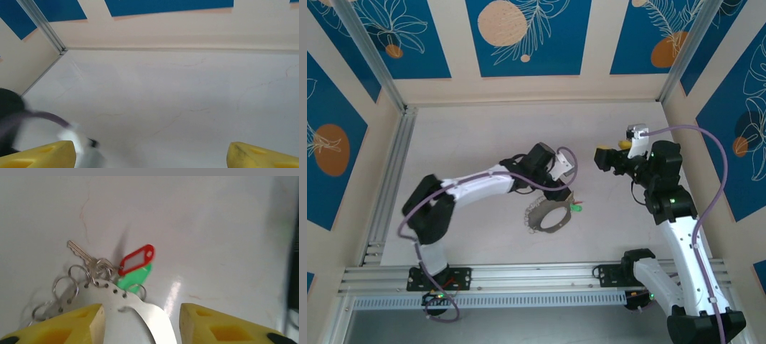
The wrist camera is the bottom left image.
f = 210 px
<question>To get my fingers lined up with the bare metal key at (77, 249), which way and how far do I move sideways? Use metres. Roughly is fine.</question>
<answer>Roughly 0.06 m left.</answer>
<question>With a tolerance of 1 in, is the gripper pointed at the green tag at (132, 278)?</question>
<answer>Nope</answer>
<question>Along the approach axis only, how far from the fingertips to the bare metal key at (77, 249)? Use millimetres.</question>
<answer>100 mm or so.</answer>
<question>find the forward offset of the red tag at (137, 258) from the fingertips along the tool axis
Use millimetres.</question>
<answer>86 mm in the pointing direction.</answer>
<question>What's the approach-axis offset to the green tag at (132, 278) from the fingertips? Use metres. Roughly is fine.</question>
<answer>About 0.09 m.</answer>
